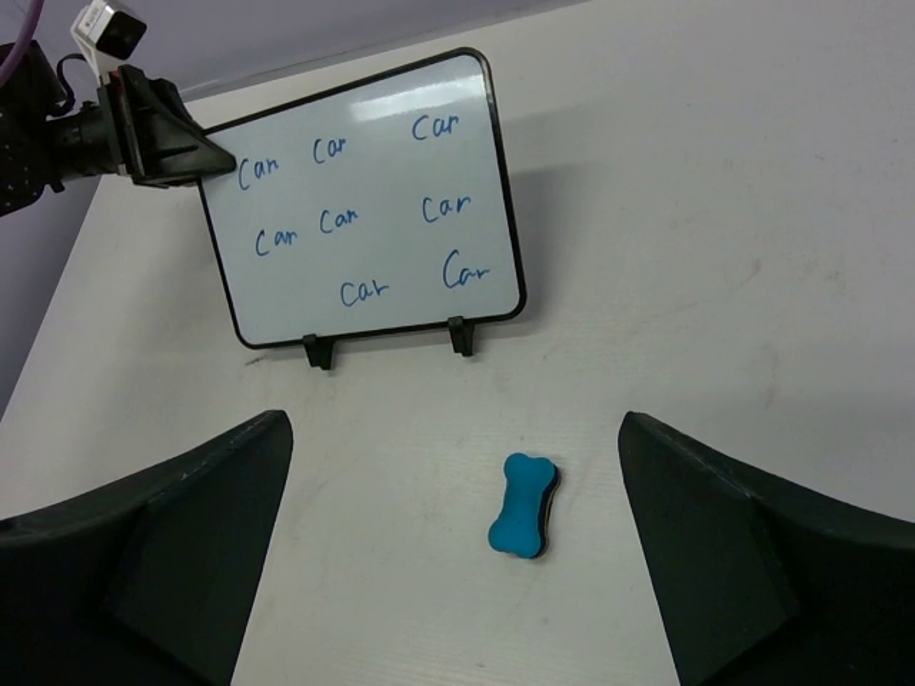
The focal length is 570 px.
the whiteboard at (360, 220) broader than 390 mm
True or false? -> false
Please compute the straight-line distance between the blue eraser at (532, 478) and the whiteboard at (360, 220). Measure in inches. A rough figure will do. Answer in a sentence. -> The segment joining the blue eraser at (532, 478) and the whiteboard at (360, 220) has a length of 10 in.
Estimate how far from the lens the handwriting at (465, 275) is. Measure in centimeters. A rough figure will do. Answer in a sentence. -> From the viewpoint of this photo, the handwriting at (465, 275) is 47 cm away.
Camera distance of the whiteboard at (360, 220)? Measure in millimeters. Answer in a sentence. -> Along the camera's viewing axis, the whiteboard at (360, 220) is 482 mm out.
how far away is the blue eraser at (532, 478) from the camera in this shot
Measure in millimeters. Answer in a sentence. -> Seen from the camera, the blue eraser at (532, 478) lies at a depth of 410 mm.
